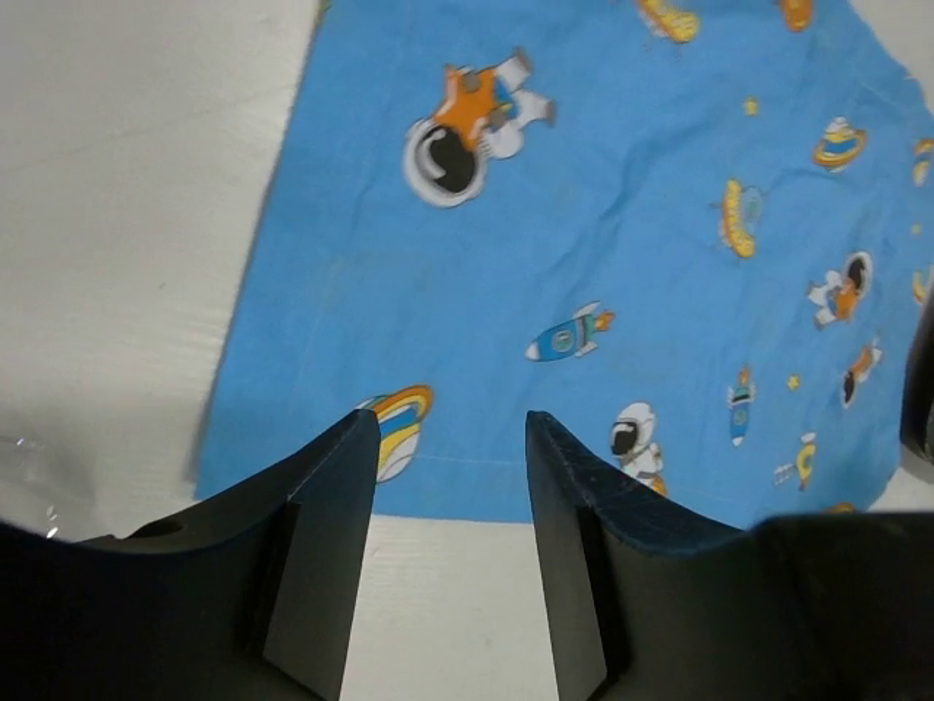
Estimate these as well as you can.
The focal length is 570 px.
So is the blue cloth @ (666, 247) left of the fingers, or right of them?
right
If I'm looking through this camera, how far away is the blue cloth?
approximately 31.3 cm
